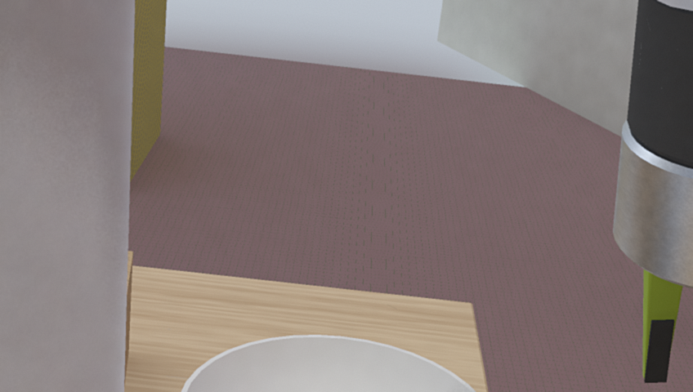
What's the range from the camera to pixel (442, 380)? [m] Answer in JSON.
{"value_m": 0.66}
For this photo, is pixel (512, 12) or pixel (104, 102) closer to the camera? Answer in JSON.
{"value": "pixel (104, 102)"}
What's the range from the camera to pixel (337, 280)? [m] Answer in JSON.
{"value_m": 2.94}
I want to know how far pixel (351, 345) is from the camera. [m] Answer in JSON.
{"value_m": 0.69}
